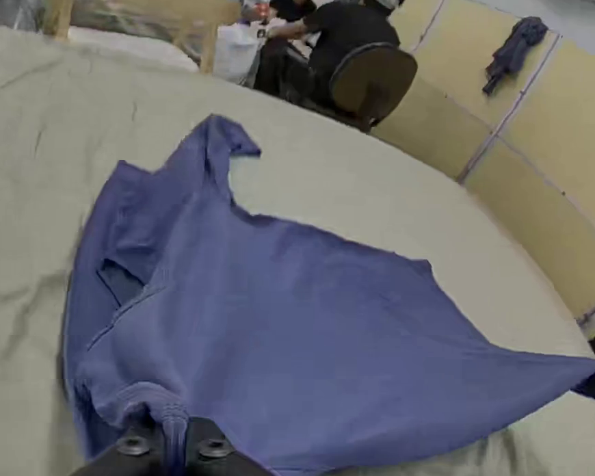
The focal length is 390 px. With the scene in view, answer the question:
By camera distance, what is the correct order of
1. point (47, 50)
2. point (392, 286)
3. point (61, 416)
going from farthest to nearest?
point (47, 50), point (392, 286), point (61, 416)

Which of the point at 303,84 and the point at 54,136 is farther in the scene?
the point at 303,84

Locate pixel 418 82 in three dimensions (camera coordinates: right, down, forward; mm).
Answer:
(856, -1013, 2452)

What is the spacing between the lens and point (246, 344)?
35.3cm

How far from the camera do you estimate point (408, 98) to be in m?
2.518

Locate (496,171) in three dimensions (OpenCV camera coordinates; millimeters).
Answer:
(1034, -332, 1865)

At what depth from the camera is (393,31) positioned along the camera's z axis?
1.627m

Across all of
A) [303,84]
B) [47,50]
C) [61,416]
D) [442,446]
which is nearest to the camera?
[61,416]

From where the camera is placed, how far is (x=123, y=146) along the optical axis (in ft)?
1.699

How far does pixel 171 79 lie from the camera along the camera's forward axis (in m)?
0.845

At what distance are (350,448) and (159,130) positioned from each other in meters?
0.548

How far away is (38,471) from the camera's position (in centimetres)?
18.2

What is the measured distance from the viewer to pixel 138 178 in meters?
0.465

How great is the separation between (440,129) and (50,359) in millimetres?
2380

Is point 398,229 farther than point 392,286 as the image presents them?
Yes

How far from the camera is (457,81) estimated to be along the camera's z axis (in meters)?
2.173

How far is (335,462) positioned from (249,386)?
9.9 centimetres

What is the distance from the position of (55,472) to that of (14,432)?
0.134ft

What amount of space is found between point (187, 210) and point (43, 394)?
0.906 feet

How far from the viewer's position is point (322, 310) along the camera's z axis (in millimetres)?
431

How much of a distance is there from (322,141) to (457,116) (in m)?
1.523

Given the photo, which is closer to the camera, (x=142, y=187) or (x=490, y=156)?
(x=142, y=187)

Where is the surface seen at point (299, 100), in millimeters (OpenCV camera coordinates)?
(31, -652, 1813)
